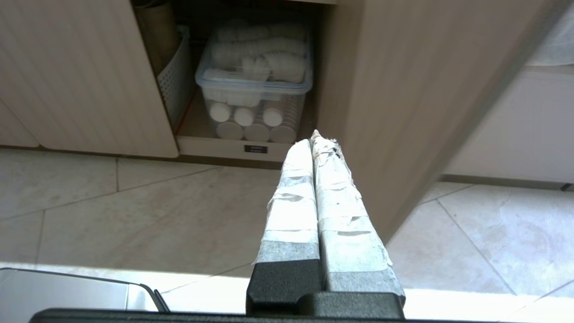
What distance is the open door at (404, 112) from the camera at?
A. 0.614 meters
B. 0.298 meters
B. 0.298 meters
I'd like the distance from the camera to the white slotted basket at (175, 76).
A. 0.868 meters
B. 1.260 meters
A. 0.868 meters
Range to pixel (42, 144)?
A. 0.861 meters
B. 1.586 meters
A. 0.861 meters
Is pixel (365, 53) at less than 0.97 meters from the camera?
A. No
B. Yes
B. Yes
Not the pixel distance, the real one: how far is the open door at (404, 112) from pixel (365, 53)?
A. 0.522 meters
B. 0.154 meters
C. 0.347 meters
D. 0.231 meters
B. 0.154 meters
Could you check which is nearer to the camera, pixel (34, 183) or pixel (422, 294)?
A. pixel (34, 183)
B. pixel (422, 294)
B. pixel (422, 294)
What's the z-distance of pixel (543, 270) from the camera?
A. 0.781 meters
B. 1.302 meters
A. 0.781 meters
Pixel (230, 141) from the white slotted basket at (175, 76), distance?
A. 0.678 meters
B. 0.420 meters
C. 0.261 meters
D. 0.162 meters
C. 0.261 meters
